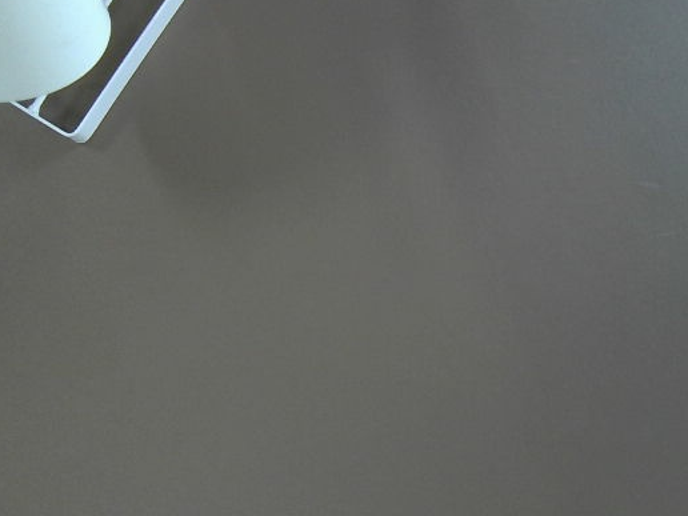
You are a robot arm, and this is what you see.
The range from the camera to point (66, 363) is 12.7 inches.
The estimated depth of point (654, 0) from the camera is 13.1 inches.
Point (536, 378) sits 12.6 inches from the camera.
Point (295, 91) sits 13.0 inches from the camera.
